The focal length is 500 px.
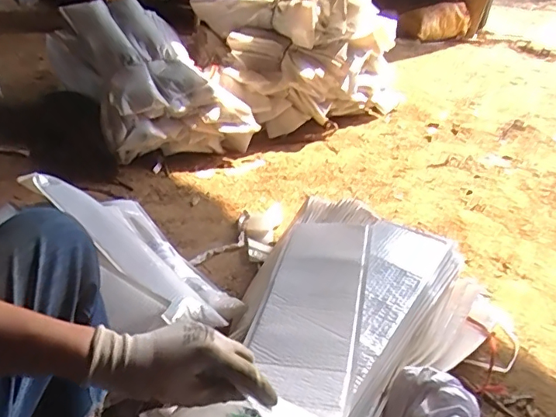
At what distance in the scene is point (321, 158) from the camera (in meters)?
1.89

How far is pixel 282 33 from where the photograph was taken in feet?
6.78

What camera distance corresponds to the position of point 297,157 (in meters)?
1.90

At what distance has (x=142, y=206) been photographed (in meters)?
1.51

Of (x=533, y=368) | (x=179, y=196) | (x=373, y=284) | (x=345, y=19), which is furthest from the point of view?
(x=345, y=19)

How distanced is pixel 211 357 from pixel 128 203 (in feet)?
3.62

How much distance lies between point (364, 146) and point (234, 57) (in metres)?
0.65

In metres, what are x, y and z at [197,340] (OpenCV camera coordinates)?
(-0.073, 0.120, 0.458)

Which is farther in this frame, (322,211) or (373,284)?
(322,211)

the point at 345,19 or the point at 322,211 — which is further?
the point at 345,19

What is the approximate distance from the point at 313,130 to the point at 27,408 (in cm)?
164.8

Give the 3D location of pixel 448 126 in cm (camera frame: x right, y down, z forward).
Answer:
(76.2, -36.4, 223.5)

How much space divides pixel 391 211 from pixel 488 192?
360 mm

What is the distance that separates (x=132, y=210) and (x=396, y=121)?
1328 mm

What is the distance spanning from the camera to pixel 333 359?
0.74m

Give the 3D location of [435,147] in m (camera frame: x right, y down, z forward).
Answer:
(0.646, -0.252, 2.054)

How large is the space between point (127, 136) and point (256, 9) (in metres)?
0.93

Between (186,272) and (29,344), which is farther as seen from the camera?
(186,272)

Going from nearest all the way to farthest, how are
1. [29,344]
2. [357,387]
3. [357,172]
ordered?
[29,344] → [357,387] → [357,172]

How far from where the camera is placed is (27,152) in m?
1.69

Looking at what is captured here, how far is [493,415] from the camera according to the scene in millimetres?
967

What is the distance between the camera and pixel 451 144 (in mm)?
2069

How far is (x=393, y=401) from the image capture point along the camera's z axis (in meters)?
0.77
